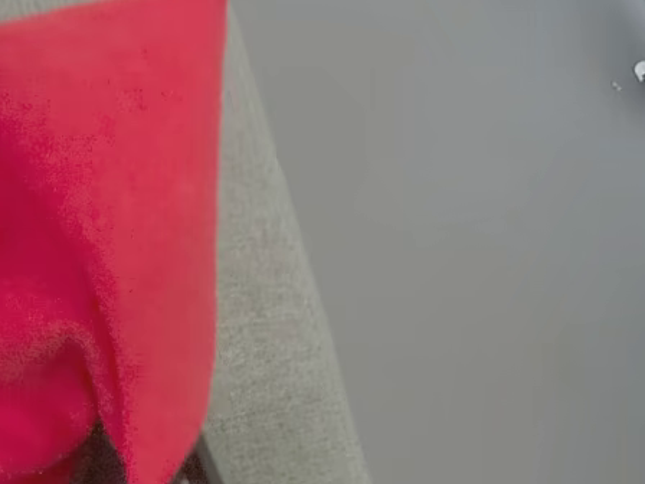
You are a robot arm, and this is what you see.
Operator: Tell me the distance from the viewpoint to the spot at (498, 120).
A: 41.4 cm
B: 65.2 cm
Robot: B
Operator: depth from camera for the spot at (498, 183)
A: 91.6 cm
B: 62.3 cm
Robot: B
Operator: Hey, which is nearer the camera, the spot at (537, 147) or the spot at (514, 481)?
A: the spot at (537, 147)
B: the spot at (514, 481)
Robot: B
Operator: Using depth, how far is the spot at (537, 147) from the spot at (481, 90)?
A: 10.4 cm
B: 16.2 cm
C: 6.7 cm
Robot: C
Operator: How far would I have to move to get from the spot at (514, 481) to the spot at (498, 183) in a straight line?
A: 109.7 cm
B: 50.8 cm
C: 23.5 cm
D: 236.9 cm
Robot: C
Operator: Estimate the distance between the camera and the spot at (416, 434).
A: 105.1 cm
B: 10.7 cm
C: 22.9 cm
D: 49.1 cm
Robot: D
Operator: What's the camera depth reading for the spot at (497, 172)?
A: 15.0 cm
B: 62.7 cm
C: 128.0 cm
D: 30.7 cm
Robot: B
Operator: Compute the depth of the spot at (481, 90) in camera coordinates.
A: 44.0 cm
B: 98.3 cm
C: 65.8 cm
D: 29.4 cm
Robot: C
